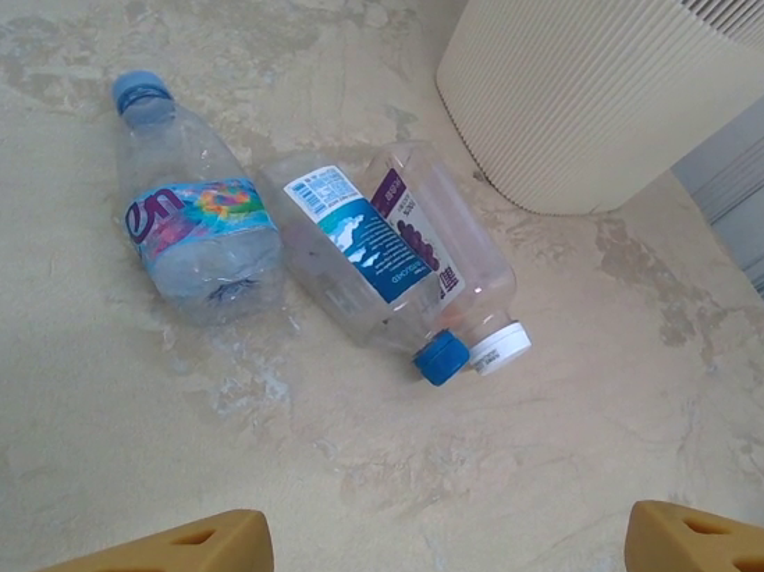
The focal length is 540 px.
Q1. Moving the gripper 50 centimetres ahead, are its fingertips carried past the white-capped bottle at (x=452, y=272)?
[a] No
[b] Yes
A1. b

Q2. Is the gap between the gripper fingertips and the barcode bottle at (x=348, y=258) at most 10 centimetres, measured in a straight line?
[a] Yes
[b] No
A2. b

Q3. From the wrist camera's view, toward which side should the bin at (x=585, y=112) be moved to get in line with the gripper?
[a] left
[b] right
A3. a

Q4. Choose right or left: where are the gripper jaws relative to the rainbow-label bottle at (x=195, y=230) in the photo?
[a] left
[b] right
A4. b

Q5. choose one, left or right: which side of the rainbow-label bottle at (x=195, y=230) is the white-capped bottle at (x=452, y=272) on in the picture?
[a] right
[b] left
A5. a

